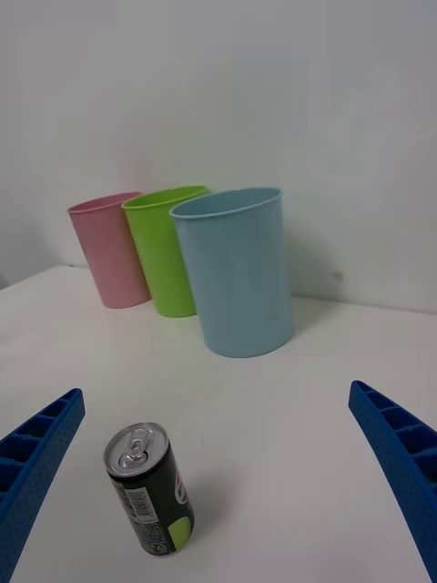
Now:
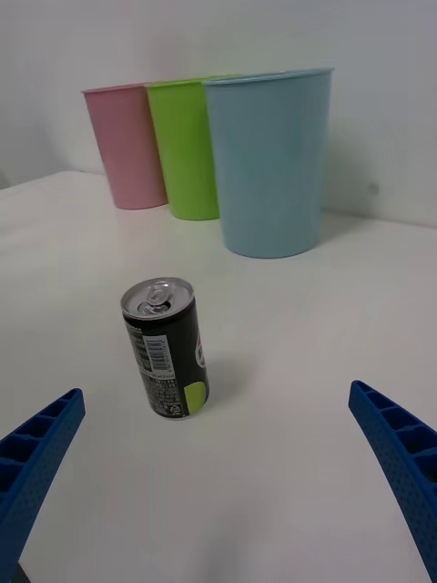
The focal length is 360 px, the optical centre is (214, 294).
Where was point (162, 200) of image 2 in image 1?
[146, 298]
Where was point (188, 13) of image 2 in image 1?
[156, 138]
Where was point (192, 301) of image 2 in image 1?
[167, 448]
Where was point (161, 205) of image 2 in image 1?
[146, 301]
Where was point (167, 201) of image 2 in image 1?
[150, 298]
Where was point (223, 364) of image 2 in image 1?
[207, 486]
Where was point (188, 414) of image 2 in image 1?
[174, 549]
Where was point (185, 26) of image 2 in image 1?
[154, 148]
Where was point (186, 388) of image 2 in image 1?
[170, 527]
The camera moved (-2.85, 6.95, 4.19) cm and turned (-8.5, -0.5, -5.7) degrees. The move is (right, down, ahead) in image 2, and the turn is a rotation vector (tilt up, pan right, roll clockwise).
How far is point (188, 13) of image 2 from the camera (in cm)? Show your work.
Match in image 1: (156, 138)
Lens distortion: too large to triangulate
Depth by eye ≈ 63.0 cm
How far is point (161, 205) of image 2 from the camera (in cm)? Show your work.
Match in image 1: (146, 301)
Lens distortion: small
Corrected for the turn = (146, 301) rotated by (8.5, 0.5, 5.7) degrees = (151, 241)
Parallax in y = 241 − 205 = 36 px
Pixels from centre = 241 − 294 = -53 px
Depth = (focal length × move down − pixels from centre × move ahead) / parallax = (360 × 6.95 − (-53) × 4.19) / 36 = (2502 − (-222.07)) / 36 = 2724.07 / 36 = 75.7 cm
